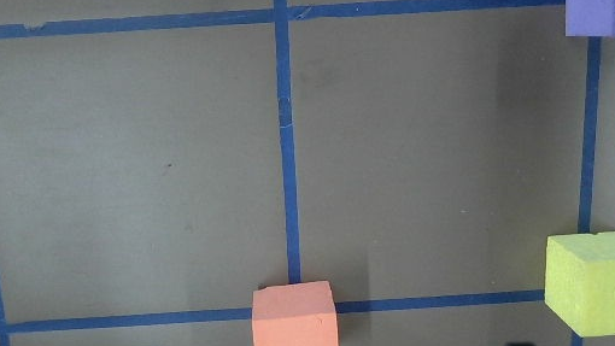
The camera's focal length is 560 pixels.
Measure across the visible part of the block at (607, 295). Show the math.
Physical span: about 8.0 cm
Edge pixels: (607, 233), (607, 334)
Span in pixels = 334 - 233 = 101 px
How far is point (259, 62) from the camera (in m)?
0.423
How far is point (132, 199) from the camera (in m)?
0.443
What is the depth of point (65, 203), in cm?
44.2
